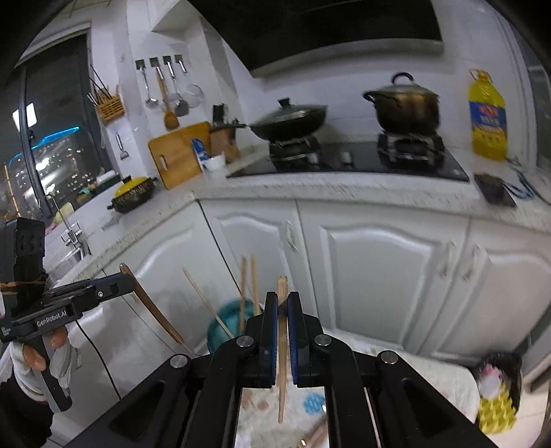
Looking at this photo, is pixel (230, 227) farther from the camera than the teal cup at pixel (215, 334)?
Yes

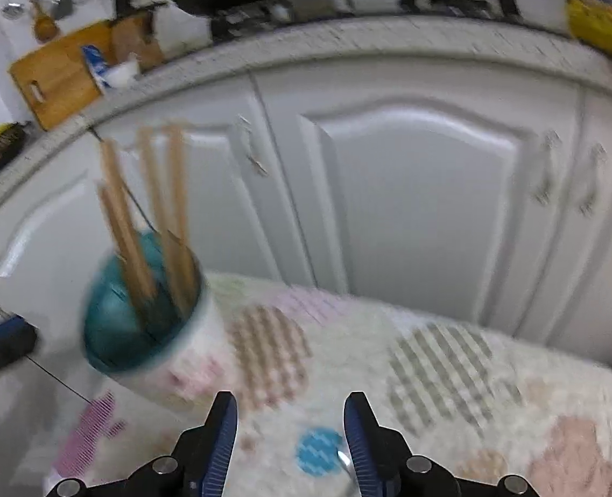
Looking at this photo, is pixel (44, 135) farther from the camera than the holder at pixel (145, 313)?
Yes

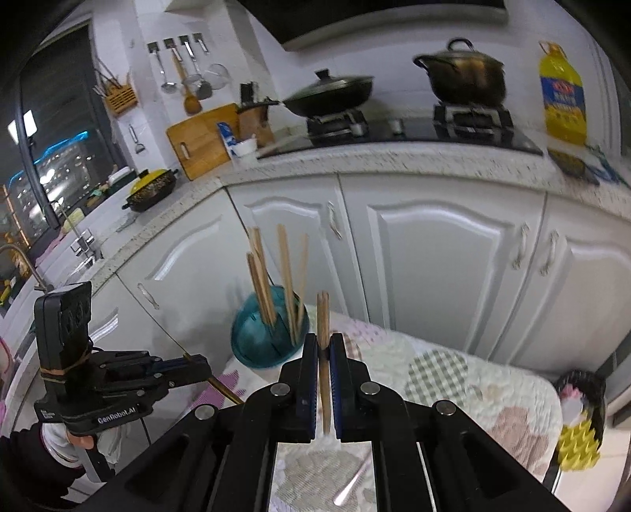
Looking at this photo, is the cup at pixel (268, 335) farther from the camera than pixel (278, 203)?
No

